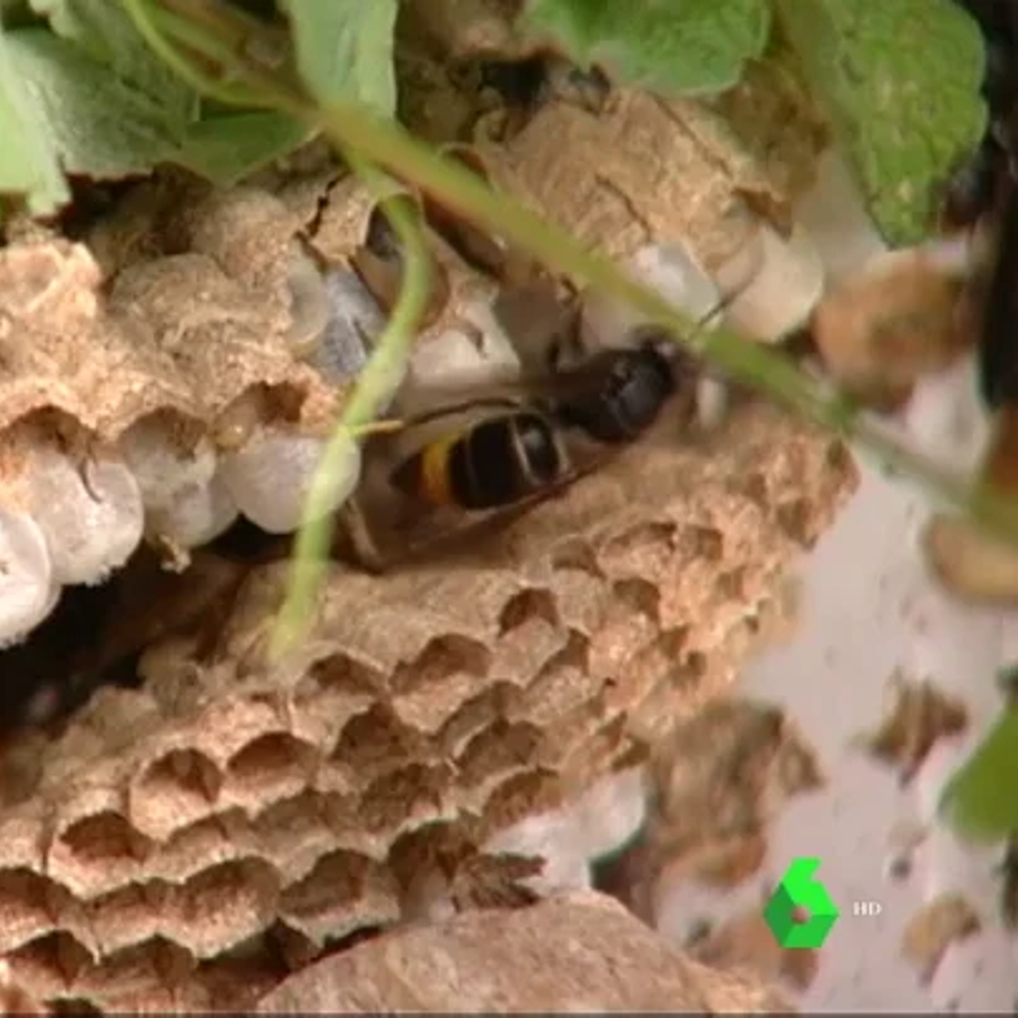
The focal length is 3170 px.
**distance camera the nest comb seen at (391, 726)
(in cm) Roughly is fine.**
21 cm.

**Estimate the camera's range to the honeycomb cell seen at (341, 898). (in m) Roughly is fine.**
Roughly 0.21 m.

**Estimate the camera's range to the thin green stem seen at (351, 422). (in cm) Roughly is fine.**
It's roughly 21 cm from the lens.

